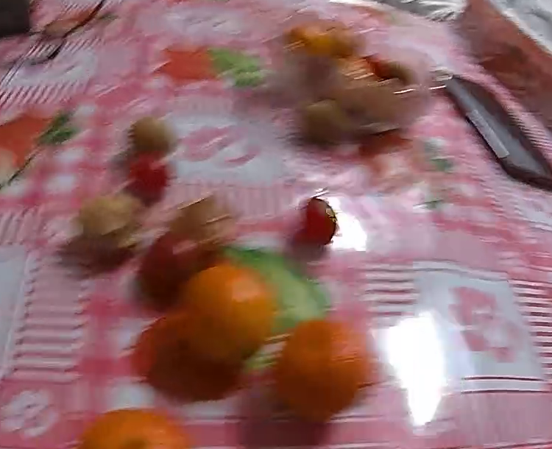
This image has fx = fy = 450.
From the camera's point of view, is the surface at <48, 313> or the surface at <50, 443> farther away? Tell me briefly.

It would be the surface at <48, 313>.

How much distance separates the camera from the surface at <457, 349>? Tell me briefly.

I'd estimate 19.8 cm.

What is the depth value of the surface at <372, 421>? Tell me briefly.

Approximately 16.2 cm.

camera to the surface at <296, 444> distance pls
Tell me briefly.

Looks like 14.9 cm.

